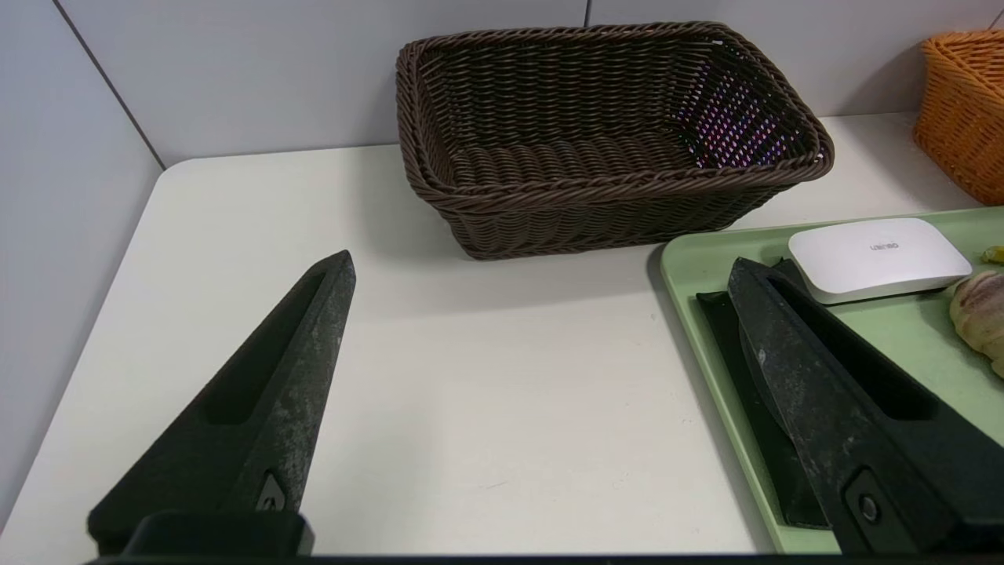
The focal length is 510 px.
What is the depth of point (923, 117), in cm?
49.8
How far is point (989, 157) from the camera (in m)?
0.443
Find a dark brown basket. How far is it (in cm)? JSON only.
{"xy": [601, 136], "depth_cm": 49.3}
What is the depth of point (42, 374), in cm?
32.3
